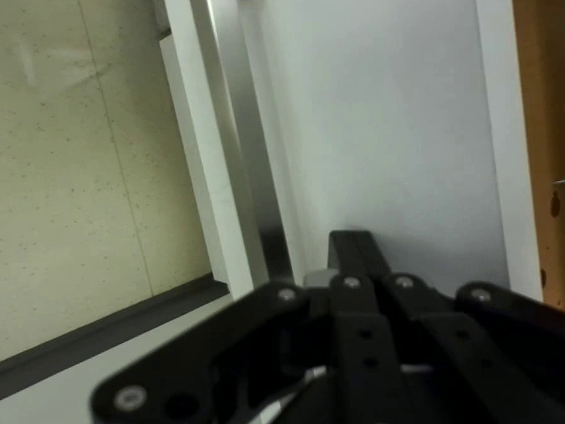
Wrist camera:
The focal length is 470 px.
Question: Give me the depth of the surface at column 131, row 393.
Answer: 3.4 in

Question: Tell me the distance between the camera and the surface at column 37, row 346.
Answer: 32.1 in

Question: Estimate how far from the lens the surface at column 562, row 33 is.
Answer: 17.4 in

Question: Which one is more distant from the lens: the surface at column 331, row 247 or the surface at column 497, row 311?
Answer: The surface at column 331, row 247

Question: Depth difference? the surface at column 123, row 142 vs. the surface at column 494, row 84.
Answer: 30.9 in

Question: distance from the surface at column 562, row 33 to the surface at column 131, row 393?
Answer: 19.7 in

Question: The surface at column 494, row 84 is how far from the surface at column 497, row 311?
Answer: 2.3 in

